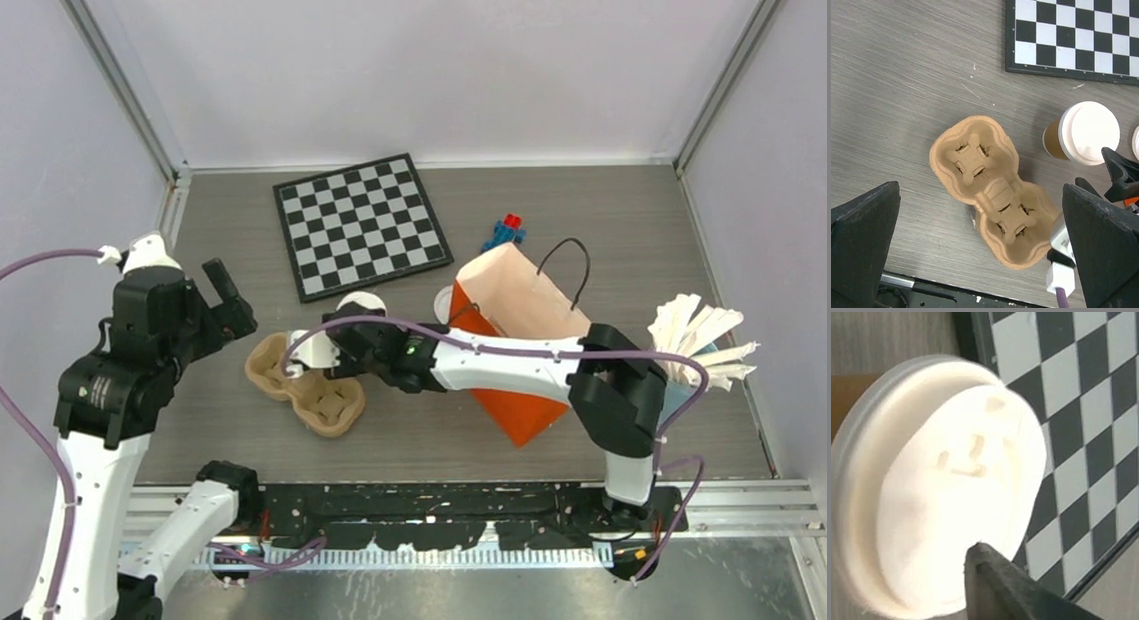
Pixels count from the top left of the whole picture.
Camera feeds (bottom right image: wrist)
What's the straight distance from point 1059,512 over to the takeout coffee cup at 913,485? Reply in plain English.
Best guess: 9.4 in.

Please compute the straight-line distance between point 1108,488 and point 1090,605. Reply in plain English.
My estimate is 5.0 in.

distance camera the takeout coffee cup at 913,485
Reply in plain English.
It's 6.4 in away.

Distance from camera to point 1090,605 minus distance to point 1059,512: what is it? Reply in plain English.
Roughly 4.5 in farther from the camera.

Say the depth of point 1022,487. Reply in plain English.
About 8.0 in.

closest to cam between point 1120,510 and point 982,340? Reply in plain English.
Should be point 982,340.

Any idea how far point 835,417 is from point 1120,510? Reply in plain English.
Looks like 12.8 in.

